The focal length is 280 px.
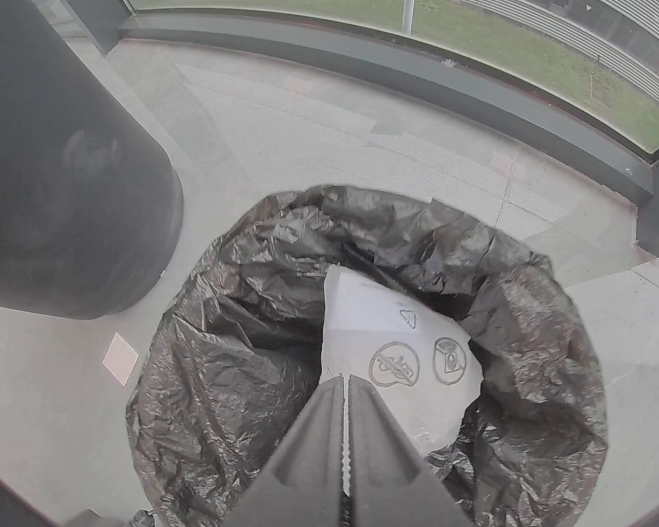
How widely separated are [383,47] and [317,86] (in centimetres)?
14.1

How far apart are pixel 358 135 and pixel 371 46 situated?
18.3cm

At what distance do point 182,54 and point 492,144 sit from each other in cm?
73.0

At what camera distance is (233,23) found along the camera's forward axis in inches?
18.44

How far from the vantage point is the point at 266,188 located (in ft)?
1.33

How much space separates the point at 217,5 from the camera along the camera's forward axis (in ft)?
1.56

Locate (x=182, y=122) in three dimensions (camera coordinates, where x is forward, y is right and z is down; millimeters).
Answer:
(463, -291, -267)

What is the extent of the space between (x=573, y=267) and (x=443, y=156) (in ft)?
0.87

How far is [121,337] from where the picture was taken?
0.37 meters

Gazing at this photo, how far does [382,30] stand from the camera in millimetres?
390

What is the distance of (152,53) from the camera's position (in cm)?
55.2

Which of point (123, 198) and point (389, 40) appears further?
point (389, 40)

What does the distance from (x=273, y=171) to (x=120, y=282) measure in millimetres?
270

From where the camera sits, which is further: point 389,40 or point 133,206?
point 389,40

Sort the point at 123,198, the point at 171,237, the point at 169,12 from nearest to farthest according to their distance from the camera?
the point at 123,198 → the point at 171,237 → the point at 169,12

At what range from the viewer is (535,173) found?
14.49 inches

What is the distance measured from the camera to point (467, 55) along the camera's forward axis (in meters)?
0.35

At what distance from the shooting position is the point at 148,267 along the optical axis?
0.34 m

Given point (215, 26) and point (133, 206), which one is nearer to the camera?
point (133, 206)

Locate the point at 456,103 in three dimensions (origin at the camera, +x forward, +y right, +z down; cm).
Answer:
(38.6, 21.1, -26.0)

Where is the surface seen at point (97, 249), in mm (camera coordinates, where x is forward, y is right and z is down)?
(255, -256, -9)

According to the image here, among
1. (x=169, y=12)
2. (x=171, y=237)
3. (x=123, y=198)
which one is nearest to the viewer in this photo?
(x=123, y=198)

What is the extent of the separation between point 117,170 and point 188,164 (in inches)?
7.59
